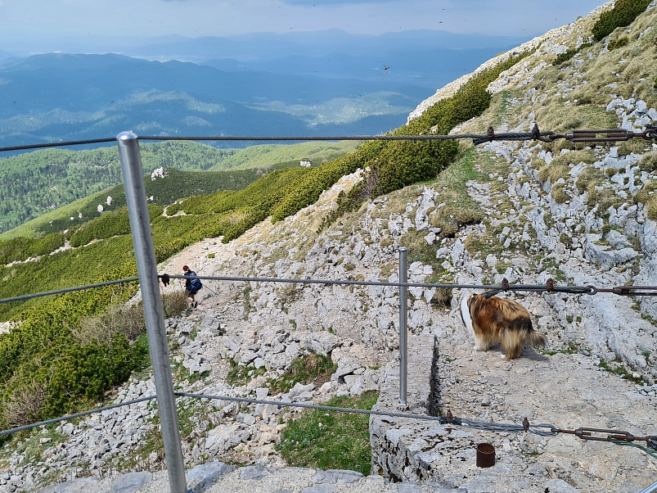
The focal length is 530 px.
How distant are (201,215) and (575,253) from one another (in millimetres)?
21999

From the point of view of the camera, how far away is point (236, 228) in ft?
65.7

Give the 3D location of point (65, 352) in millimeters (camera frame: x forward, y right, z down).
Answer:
(11536, -5730, 2307)

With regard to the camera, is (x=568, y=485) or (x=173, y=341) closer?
(x=568, y=485)

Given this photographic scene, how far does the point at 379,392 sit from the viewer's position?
277 inches

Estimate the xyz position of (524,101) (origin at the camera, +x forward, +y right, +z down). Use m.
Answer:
(18.42, 6.79, -5.01)

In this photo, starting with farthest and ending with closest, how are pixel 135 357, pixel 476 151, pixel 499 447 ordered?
1. pixel 476 151
2. pixel 135 357
3. pixel 499 447

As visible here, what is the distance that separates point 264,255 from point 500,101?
1027 cm

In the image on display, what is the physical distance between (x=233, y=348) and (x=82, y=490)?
6.63 meters

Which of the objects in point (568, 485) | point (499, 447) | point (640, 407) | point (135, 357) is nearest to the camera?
point (568, 485)

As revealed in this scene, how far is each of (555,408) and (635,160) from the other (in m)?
6.27

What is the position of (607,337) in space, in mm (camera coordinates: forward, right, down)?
(7852, 4157, 1360)

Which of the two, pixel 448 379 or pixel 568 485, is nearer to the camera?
pixel 568 485

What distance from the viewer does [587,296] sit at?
8393 mm

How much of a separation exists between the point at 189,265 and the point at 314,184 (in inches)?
205

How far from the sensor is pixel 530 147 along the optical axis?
13.6m

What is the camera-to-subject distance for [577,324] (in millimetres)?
8469

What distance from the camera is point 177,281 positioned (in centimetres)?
1623

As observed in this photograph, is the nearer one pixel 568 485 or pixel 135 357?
pixel 568 485

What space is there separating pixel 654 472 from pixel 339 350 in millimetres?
5237

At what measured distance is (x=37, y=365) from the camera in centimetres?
1175

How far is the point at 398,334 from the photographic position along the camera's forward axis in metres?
9.58

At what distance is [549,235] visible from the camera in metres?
10.5
